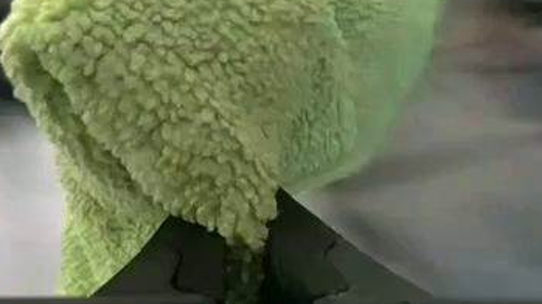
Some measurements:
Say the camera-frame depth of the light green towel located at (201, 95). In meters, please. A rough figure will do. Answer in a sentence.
In camera coordinates, the light green towel located at (201, 95) has a depth of 0.09 meters.
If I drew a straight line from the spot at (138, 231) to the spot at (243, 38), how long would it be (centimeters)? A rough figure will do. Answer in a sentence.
The spot at (138, 231) and the spot at (243, 38) sit about 4 centimeters from each other.
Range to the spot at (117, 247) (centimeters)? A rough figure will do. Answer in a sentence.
The spot at (117, 247) lies at roughly 10 centimeters from the camera.
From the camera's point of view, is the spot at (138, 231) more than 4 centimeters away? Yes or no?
yes
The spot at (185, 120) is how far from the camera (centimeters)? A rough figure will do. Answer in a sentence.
The distance from the camera to the spot at (185, 120) is 9 centimeters.
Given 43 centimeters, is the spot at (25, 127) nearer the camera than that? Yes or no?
no
